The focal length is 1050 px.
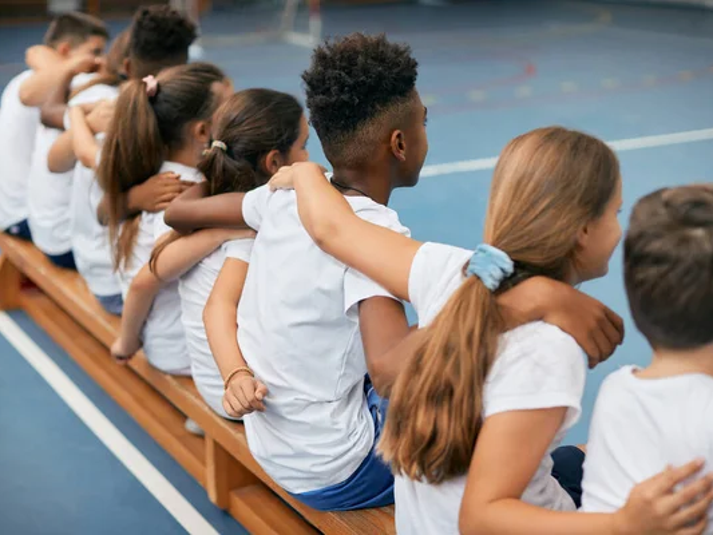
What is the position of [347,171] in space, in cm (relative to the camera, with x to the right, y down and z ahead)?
(-2, -19, 204)

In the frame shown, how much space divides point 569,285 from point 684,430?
0.30 meters

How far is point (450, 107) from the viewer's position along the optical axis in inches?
290

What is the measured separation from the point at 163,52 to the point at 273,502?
1.67 meters

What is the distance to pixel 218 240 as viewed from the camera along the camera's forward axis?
2.46 meters

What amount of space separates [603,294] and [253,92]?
2.07 metres

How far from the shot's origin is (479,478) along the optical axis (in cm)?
146

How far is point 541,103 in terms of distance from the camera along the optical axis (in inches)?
288

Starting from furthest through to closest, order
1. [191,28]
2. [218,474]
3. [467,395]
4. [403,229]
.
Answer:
[191,28], [218,474], [403,229], [467,395]

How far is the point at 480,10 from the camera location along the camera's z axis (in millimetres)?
12382

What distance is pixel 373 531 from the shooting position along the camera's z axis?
2.10 meters

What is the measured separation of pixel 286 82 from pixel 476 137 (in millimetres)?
2206

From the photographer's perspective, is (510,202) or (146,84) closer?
(510,202)

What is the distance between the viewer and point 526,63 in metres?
8.98

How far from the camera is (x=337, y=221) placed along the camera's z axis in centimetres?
186

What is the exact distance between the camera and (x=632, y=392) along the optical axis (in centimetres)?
140

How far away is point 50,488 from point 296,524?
0.79m

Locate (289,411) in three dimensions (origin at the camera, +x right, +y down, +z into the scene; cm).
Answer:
(-13, 29, 210)

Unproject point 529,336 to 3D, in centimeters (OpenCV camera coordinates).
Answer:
(25, 10, 150)

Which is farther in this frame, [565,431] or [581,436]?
[581,436]

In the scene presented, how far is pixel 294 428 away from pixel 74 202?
1602 mm

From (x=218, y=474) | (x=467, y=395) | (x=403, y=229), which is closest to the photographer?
(x=467, y=395)

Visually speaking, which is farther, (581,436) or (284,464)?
(581,436)
